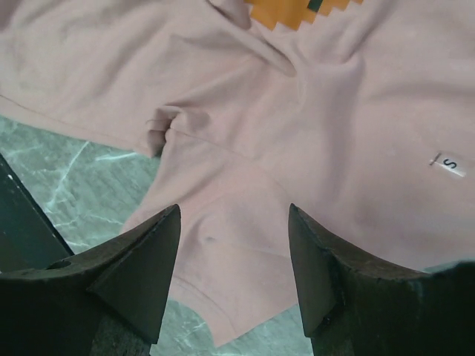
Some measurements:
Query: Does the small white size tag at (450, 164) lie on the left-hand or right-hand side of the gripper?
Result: For the small white size tag at (450, 164), it's right.
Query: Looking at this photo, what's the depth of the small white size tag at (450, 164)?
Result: About 189mm from the camera.
